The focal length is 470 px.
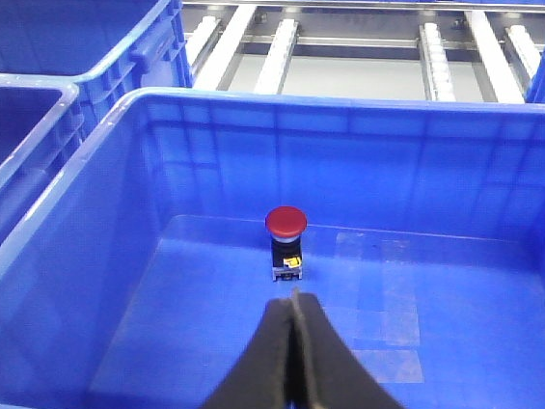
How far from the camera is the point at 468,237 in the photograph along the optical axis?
51.1cm

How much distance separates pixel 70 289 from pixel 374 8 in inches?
34.89

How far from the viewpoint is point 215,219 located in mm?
550

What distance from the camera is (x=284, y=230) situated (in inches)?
17.13

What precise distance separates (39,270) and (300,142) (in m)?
0.25

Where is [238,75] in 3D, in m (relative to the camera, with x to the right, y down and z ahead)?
(-0.067, -0.254, 0.941)

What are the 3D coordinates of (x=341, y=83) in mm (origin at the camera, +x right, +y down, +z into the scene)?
(141, -245, 958)

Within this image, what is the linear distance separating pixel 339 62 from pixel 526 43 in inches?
14.49

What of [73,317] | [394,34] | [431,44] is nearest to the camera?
[73,317]

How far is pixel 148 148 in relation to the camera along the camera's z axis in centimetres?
48.3

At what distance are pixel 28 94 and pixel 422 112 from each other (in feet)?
1.25

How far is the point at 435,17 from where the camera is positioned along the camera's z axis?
1.00m

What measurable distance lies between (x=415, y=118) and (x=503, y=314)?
201 millimetres

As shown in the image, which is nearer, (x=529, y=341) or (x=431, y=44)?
(x=529, y=341)

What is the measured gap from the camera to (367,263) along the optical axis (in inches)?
19.42

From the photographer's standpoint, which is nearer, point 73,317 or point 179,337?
point 73,317

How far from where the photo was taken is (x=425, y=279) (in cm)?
47.6

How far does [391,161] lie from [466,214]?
104 mm

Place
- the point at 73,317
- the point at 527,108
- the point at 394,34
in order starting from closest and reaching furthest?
the point at 73,317 → the point at 527,108 → the point at 394,34

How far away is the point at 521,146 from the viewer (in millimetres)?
430

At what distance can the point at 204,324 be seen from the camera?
1.476 ft

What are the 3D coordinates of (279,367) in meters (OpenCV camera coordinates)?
(0.001, 0.028, 0.082)

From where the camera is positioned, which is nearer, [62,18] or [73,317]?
[73,317]
